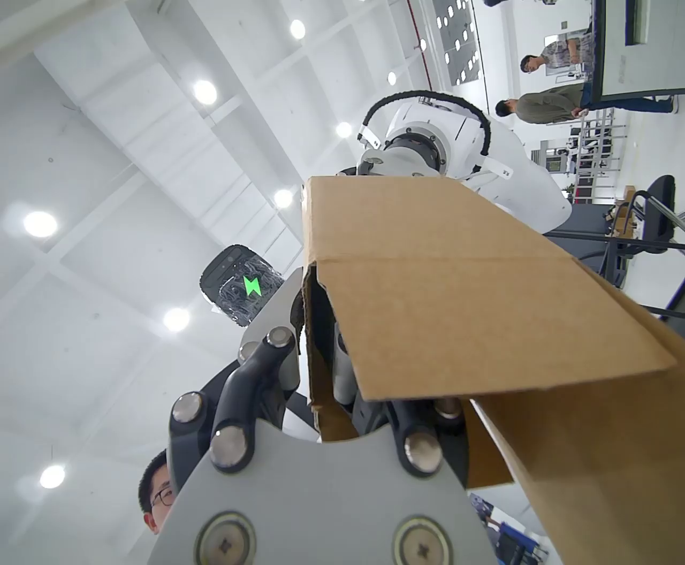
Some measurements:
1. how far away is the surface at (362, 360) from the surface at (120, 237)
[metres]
I'd say 4.88 metres.
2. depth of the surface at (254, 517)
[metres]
0.05 metres or so.
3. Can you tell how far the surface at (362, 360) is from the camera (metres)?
About 0.07 metres.
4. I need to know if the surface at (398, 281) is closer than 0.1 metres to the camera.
Yes
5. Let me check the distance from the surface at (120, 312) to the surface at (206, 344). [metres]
roughly 1.36 metres
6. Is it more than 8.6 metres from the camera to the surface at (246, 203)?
No
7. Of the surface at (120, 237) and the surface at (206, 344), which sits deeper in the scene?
The surface at (206, 344), by depth.
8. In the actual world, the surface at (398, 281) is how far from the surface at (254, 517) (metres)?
About 0.07 metres apart.
